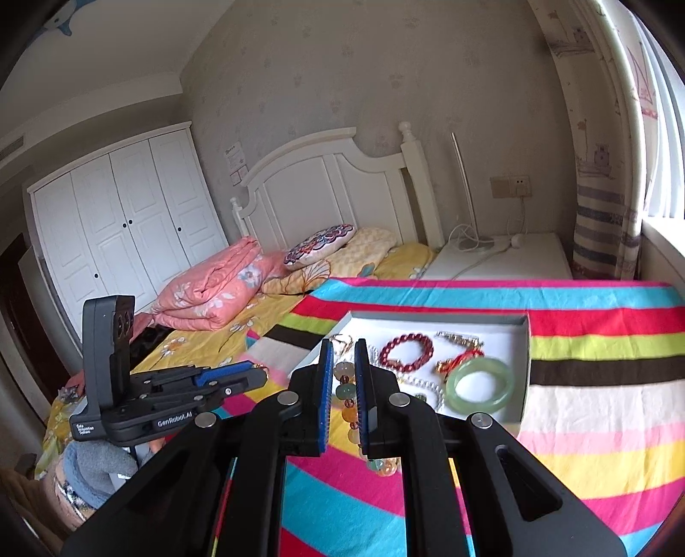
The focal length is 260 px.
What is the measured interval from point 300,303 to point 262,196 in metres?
1.303

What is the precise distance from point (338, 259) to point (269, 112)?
43.19 inches

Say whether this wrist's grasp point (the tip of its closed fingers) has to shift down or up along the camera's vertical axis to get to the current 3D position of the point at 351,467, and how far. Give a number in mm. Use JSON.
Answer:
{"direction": "down", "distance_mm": 144}

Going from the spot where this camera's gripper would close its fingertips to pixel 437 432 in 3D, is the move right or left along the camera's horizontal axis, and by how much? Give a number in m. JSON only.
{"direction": "right", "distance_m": 0.025}

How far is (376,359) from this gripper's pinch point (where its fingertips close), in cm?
22.6

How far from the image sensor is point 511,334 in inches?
11.49

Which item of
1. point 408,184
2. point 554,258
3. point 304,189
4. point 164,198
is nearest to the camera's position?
point 554,258

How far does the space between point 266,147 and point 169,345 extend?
4.277ft

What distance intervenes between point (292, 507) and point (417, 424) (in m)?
0.221

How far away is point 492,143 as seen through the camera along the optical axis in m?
0.803

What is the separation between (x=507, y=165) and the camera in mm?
813

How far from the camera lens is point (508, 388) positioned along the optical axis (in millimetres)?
209

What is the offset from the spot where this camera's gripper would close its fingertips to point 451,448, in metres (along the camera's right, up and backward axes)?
(0.031, -0.014, 0.065)

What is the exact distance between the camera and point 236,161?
1.717 meters

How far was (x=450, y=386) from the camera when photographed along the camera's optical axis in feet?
0.805

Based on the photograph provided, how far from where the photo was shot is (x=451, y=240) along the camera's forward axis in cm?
107.3

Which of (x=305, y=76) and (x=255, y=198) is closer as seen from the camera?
(x=305, y=76)

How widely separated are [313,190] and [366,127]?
18.48 inches

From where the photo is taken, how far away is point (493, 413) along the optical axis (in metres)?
0.204

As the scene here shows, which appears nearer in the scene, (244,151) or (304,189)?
(304,189)

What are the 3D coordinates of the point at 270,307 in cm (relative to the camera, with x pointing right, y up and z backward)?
(-31.5, -10.4, -109.4)

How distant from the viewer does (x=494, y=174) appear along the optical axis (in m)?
0.866

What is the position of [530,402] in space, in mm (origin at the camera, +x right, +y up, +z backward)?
(190, -121, -200)

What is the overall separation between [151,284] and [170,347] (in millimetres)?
1093

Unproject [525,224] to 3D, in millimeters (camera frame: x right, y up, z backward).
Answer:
(736, 239, -872)

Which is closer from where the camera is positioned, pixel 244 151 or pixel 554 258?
pixel 554 258

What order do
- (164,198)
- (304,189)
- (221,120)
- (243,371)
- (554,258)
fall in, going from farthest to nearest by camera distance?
1. (164,198)
2. (221,120)
3. (304,189)
4. (554,258)
5. (243,371)
